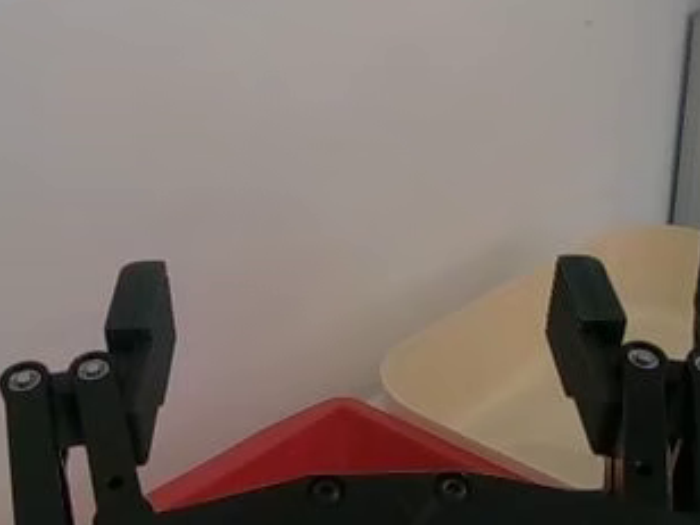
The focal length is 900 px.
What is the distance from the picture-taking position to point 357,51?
556mm

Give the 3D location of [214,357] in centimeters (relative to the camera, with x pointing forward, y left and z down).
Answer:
(50.8, 7.6, 5.3)

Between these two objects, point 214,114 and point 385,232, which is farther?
point 385,232

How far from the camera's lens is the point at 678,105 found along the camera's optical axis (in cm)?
99.5

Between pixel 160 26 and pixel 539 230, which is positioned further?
pixel 539 230

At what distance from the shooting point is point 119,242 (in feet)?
1.44

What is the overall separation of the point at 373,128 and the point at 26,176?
0.26 metres

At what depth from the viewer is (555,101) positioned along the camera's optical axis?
773 millimetres

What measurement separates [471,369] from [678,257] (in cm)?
27.7

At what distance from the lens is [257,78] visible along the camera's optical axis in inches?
19.37

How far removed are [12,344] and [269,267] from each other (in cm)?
17.1

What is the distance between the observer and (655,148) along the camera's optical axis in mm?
967

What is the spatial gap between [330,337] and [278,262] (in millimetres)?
82

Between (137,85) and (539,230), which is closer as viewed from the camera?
(137,85)

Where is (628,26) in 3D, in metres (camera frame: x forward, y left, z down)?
(0.845, -0.267, -0.227)

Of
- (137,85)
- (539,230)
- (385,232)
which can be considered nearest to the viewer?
(137,85)

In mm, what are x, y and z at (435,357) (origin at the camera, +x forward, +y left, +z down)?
(615, -58, 64)

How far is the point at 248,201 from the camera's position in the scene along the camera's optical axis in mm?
507

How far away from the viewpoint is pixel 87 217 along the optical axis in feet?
1.38

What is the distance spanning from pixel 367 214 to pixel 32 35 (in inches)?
10.94

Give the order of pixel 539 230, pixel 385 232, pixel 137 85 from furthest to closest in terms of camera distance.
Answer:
pixel 539 230 → pixel 385 232 → pixel 137 85

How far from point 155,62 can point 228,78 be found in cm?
5.0

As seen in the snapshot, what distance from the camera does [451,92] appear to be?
65.1cm
